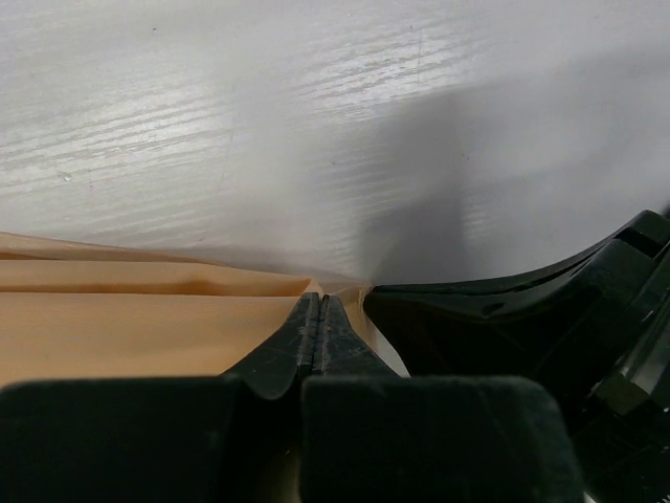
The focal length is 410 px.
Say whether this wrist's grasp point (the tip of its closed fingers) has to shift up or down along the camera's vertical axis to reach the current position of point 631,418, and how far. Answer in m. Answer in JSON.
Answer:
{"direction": "down", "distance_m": 0.019}

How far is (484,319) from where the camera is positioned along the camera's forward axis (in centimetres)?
13.3

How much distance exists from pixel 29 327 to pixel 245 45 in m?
0.136

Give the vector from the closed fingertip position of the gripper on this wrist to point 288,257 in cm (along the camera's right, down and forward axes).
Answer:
(-1.7, -1.6, 4.1)

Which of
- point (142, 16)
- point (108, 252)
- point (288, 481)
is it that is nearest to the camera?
point (288, 481)

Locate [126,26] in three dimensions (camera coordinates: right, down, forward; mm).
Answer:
(-79, -86, 150)

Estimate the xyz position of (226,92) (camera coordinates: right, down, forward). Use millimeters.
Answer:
(-45, -66, 164)

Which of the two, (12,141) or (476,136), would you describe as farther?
(476,136)

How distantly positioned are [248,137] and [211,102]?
20 millimetres

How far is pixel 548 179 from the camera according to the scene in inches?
7.98

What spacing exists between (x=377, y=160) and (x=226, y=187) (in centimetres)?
6.7

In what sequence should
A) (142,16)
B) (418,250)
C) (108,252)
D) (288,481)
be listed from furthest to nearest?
(418,250) → (108,252) → (142,16) → (288,481)

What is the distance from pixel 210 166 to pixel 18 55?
2.98 inches

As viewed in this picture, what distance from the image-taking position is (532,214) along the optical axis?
0.681 feet

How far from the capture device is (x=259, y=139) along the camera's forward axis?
17.2 cm

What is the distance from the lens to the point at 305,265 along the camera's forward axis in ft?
0.635

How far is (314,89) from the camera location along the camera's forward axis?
169 mm

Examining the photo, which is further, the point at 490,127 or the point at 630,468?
the point at 490,127

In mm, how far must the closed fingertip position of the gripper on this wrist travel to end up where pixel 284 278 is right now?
43

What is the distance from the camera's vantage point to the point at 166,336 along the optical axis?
16.5 centimetres

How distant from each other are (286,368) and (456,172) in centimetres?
14.3

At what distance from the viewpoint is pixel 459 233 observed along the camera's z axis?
20.3 cm

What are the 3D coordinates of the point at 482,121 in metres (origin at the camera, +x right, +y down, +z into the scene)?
(0.066, -0.062, 0.187)

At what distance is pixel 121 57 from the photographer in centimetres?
15.3

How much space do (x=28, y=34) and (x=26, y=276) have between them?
8.8 centimetres

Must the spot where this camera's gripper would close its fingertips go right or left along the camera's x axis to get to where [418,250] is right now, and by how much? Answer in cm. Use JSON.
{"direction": "right", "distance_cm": 4.5}
